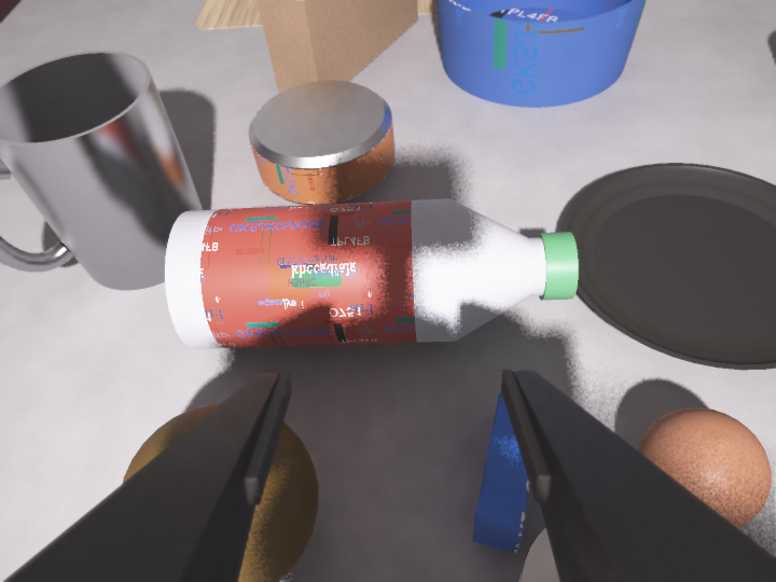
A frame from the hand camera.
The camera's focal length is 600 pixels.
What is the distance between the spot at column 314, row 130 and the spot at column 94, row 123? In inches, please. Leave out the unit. 4.6
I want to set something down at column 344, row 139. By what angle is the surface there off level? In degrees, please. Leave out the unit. 0
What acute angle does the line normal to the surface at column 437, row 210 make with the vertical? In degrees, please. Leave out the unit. 11
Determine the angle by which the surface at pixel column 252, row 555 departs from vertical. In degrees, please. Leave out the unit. 27
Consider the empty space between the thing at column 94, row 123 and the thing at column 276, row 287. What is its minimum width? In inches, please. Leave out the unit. 0.8
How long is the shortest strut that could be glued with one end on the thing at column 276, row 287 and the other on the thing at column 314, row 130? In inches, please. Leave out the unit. 1.9
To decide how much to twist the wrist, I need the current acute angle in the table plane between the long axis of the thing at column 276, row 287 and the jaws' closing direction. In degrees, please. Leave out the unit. 1
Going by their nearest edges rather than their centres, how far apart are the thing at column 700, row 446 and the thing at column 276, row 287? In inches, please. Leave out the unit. 2.4
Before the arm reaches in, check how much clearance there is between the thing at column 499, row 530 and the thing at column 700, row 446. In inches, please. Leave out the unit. 1.4
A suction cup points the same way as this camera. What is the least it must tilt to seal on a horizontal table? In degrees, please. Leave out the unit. 40
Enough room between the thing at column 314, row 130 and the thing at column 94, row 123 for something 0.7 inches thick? yes
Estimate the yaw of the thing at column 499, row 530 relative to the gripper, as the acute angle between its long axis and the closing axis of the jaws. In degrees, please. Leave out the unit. 74
